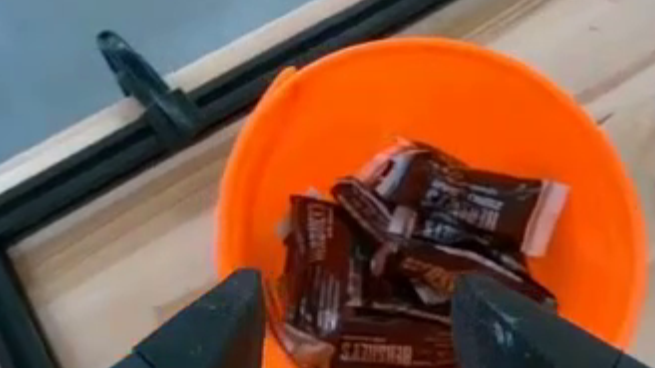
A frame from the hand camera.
what is distance of the orange cup @ (602, 259) to the camera
(Unit: millimeters) A rough figure will do. Leave out the unit.
242
I want to know how far the orange cup @ (602, 259) is from the point at (40, 197). (Unit: millimeters) A rough figure will do. Leave out the unit.
266
How far is the point at (26, 201) from where the picture was taken in millimeters? A rough figure will do. Leave out the unit.
328
distance from camera to the point at (536, 195) in millimeters? A rough figure will do. Leave out the unit.
261
Estimate how far from the lens the point at (280, 195) is. (Unit: millimeters) A rough figure will do. Leave out the unit.
288
The point at (192, 47) closer than 600 mm to the lens?
no
What's the camera depth reading for the point at (90, 139) in millimeters? A rough figure will do. Leave out the unit.
348
